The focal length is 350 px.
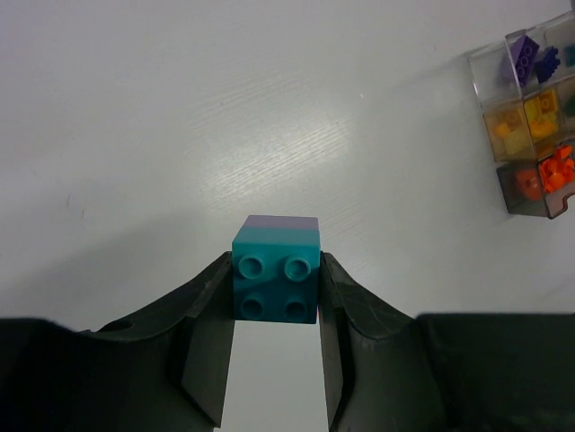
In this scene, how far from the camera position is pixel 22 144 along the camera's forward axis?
0.319m

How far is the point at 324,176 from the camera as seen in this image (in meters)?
0.418

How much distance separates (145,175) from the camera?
35.4 cm

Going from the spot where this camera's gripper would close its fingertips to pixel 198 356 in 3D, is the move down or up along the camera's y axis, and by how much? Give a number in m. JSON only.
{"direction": "down", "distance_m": 0.017}

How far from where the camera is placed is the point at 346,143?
424mm

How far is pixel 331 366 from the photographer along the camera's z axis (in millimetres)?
96

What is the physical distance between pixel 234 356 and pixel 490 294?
38.1cm

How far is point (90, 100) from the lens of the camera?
0.334 meters

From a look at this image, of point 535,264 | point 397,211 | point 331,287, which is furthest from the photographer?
point 535,264

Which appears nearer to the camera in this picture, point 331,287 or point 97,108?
point 331,287

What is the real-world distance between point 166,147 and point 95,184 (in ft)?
0.254

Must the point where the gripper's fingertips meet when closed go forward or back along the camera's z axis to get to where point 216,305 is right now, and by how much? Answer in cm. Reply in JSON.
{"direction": "back", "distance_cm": 4.2}

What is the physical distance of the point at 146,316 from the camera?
0.266 ft

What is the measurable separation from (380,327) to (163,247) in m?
0.329

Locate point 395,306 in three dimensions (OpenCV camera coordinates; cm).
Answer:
(14.0, 11.3, 46.3)

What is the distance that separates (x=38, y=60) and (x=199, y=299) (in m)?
0.348

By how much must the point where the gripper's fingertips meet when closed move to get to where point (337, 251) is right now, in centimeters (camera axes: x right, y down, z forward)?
(6.4, 2.1, 28.0)

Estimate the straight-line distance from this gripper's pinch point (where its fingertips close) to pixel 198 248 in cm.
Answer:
24.5

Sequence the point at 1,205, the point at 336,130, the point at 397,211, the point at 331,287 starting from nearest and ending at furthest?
the point at 331,287 < the point at 1,205 < the point at 336,130 < the point at 397,211

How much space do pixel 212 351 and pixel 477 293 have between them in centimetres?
50.7

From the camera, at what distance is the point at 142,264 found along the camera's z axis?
359 millimetres

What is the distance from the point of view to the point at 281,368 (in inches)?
16.37

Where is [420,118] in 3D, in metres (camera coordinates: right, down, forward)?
(0.171, -0.134, 0.457)

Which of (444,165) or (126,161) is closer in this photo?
(126,161)

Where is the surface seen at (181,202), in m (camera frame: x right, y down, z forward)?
(-0.114, -0.020, 0.367)

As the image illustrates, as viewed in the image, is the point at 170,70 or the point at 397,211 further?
the point at 397,211

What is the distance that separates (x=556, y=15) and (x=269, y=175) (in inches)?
20.16
